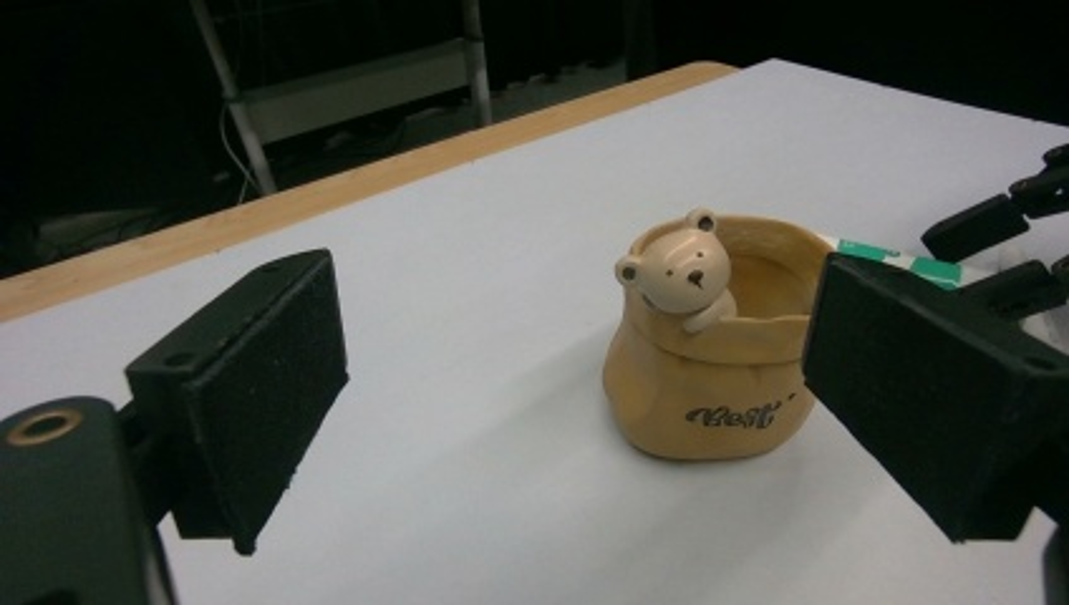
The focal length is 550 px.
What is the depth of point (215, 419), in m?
0.06
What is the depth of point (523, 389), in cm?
26.1
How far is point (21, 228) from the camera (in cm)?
157.3
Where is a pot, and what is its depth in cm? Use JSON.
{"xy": [704, 366], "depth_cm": 18.9}
